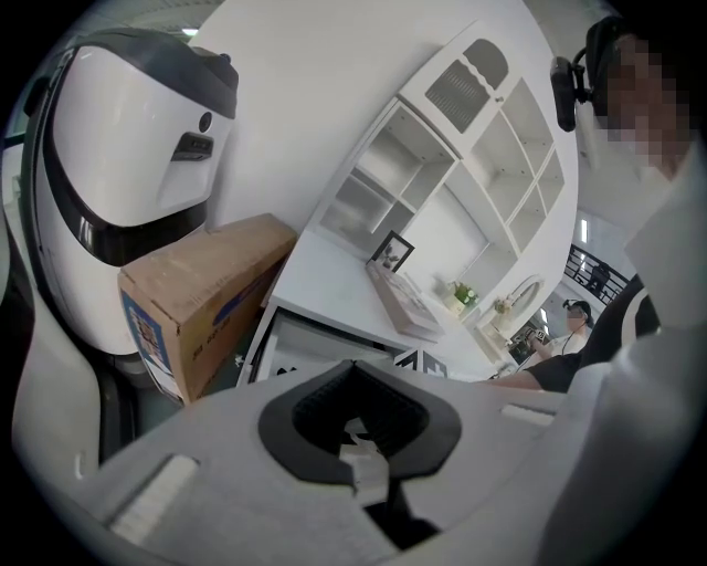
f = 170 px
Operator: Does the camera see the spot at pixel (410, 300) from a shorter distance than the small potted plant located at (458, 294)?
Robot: Yep
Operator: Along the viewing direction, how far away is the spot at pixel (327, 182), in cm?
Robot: Close to 65.5 centimeters.
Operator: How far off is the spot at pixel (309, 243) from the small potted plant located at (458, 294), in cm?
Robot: They're about 85.9 centimeters apart.
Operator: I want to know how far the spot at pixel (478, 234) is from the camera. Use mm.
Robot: Its depth is about 897 millimeters.
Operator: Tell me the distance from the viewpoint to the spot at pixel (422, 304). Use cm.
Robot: 49.1 centimeters from the camera.
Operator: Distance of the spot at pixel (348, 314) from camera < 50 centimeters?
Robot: Yep
